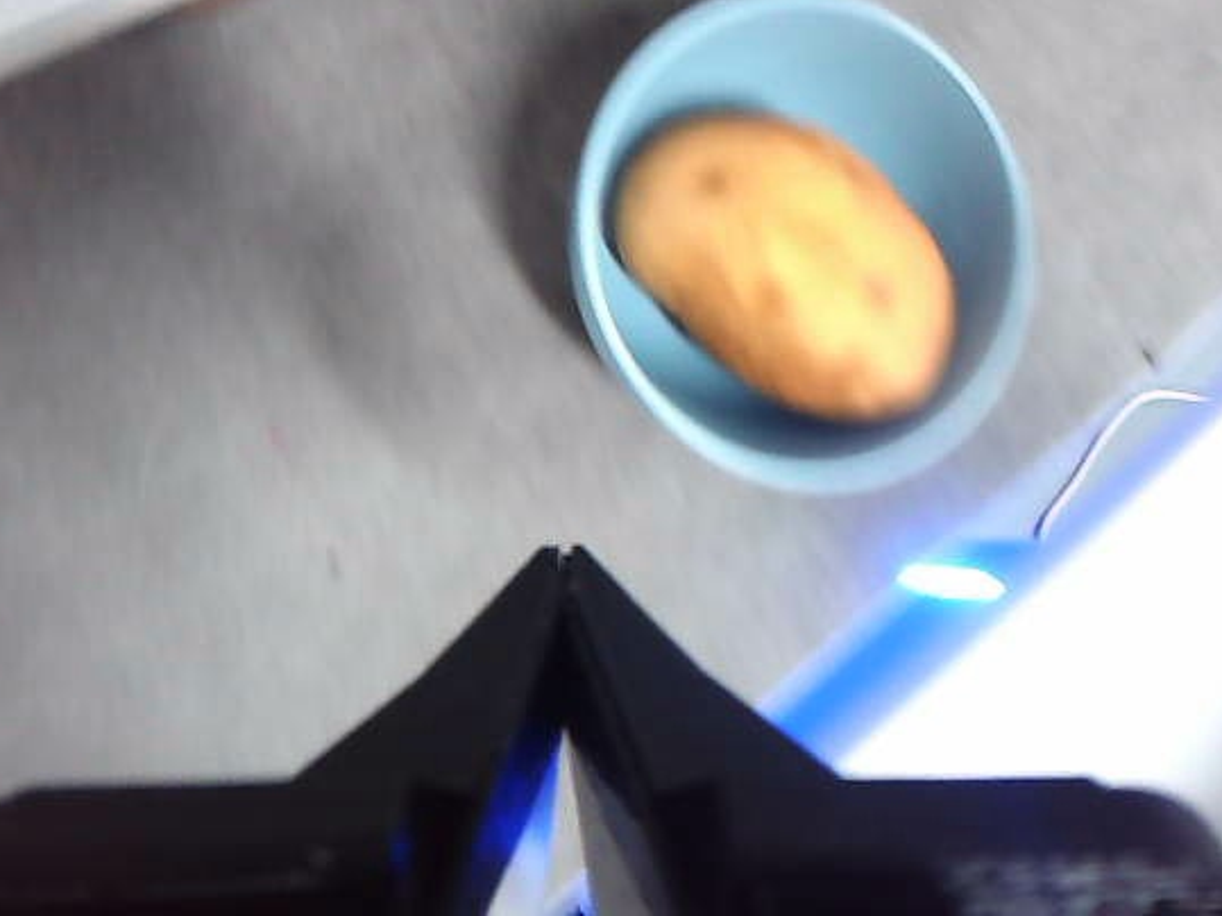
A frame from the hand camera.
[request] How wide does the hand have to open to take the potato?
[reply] approx. 62 mm
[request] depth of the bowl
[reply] approx. 268 mm
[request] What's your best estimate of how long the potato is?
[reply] approx. 96 mm
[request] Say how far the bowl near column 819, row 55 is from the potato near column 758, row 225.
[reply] approx. 53 mm
